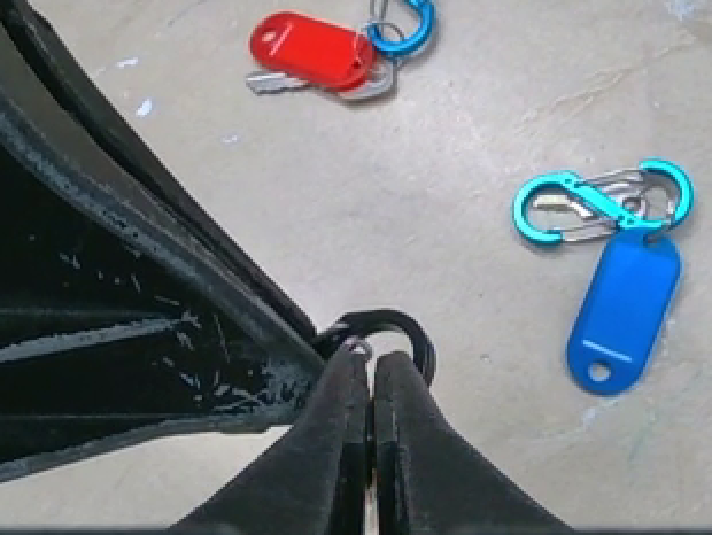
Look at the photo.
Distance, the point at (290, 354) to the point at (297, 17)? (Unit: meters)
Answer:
around 0.192 m
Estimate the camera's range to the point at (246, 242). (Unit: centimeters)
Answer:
around 29.6 cm
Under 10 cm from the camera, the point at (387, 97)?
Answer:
no
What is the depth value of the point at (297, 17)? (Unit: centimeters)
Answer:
around 31.5 cm
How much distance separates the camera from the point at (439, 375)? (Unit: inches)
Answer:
around 10.4 in
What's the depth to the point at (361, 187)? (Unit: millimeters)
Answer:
around 292 mm
